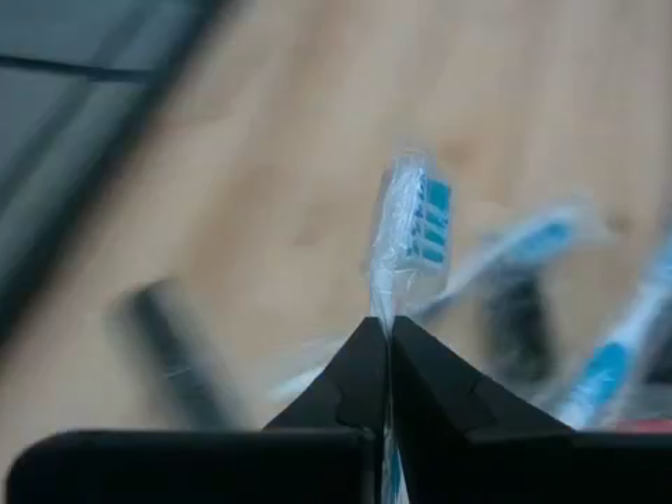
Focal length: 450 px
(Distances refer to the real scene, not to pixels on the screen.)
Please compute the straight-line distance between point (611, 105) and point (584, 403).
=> 172 mm
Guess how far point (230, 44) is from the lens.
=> 355 mm
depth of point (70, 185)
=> 291 mm
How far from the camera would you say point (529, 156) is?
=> 249 mm
